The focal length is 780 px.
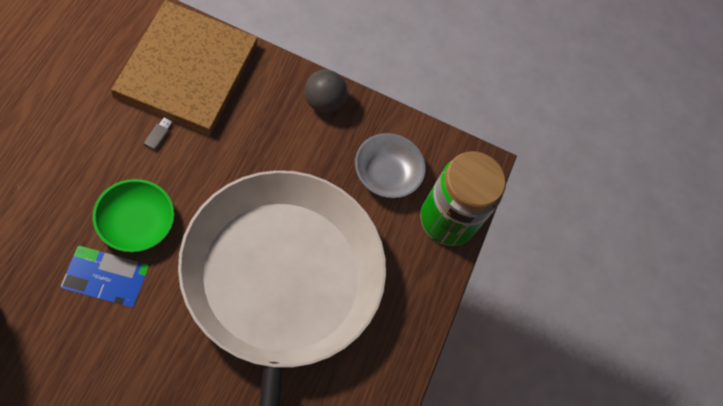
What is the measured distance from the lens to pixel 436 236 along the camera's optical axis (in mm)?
984

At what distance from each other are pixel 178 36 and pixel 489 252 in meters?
0.91

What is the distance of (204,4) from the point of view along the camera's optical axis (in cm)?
184.5

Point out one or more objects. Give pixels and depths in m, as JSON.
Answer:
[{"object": "ball", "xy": [325, 91], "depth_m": 1.001}, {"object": "pan", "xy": [282, 271], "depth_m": 0.949}, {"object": "box", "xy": [185, 68], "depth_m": 1.019}, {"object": "card", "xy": [105, 276], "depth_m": 0.916}]

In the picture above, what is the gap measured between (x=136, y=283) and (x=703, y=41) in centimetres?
169.3

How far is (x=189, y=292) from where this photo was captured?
888 millimetres

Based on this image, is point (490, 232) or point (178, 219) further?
point (490, 232)

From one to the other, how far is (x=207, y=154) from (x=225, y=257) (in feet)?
0.47

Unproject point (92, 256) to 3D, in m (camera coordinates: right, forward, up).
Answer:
(-0.316, 0.923, -0.063)

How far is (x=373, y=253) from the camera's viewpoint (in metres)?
0.95

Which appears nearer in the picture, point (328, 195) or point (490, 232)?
point (328, 195)

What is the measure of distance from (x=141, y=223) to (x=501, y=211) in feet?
3.26

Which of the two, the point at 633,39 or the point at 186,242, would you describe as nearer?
the point at 186,242

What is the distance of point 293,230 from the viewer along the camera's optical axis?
97.2 centimetres

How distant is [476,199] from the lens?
888mm

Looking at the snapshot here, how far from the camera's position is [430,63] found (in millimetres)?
1881

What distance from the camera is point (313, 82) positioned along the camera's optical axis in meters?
1.01

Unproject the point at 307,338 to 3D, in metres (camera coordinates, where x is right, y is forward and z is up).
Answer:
(-0.064, 0.922, -0.160)
